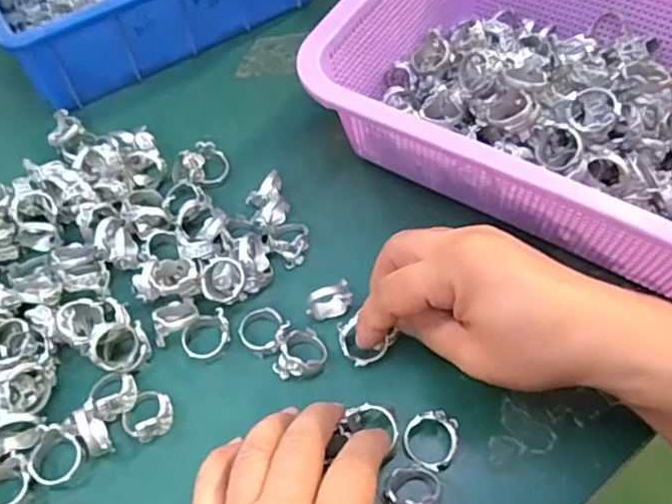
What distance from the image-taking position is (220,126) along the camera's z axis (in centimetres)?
41.9

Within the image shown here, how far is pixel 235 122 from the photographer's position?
0.420m

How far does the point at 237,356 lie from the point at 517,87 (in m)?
0.211

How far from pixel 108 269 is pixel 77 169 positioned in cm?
6.9

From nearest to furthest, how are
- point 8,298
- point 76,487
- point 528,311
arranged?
point 528,311 → point 76,487 → point 8,298

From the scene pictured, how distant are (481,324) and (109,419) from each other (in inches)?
7.46

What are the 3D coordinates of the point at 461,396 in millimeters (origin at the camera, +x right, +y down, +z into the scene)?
(64, 74, 312)

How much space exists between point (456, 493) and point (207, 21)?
0.356m

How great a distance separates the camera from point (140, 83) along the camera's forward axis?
44.3 centimetres

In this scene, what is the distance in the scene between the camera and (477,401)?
0.311 meters

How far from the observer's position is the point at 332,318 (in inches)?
13.17

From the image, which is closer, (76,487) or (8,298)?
(76,487)

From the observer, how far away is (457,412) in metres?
0.308

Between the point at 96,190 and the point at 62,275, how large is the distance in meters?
0.061

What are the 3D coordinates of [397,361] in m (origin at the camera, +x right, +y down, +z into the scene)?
(0.033, 0.058, 0.322)

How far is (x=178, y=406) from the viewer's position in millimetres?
313

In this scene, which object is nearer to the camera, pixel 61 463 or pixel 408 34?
pixel 61 463

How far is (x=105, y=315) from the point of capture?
0.321 meters

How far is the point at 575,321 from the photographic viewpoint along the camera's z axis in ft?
0.811

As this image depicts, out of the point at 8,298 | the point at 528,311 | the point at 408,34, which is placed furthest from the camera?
the point at 408,34

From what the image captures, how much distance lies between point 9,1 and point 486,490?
50.1cm

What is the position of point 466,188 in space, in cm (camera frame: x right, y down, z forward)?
(7.4, -3.6, 34.4)

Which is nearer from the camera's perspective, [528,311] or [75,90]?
[528,311]
